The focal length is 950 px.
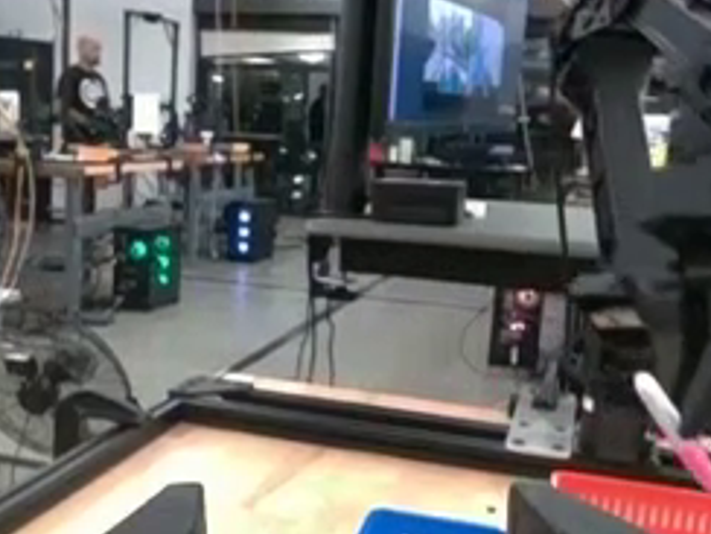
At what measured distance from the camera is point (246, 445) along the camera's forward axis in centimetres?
75.8

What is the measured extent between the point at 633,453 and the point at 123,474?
0.387 meters

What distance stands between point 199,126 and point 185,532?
4852 mm

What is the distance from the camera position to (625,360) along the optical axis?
0.729m

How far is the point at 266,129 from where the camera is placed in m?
4.848

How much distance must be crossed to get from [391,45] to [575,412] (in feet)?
1.641

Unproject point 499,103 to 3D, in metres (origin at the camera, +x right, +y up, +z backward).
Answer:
(0.215, 0.246, -1.502)

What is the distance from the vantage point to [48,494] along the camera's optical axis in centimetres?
60.8

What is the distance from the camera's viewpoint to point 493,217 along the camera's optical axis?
1302 mm

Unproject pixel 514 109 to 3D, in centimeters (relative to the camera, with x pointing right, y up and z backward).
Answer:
(24.8, 24.8, -157.1)

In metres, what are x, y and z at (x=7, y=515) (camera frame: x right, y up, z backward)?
(-0.219, -0.155, -0.564)

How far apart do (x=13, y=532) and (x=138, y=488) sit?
4.20 inches

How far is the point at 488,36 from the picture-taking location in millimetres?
1428

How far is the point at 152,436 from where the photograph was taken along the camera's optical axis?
75.2cm

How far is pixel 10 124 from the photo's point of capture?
3.394m

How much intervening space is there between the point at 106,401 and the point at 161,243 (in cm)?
331.9

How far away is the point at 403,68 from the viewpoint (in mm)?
1136

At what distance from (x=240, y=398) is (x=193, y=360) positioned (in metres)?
2.422
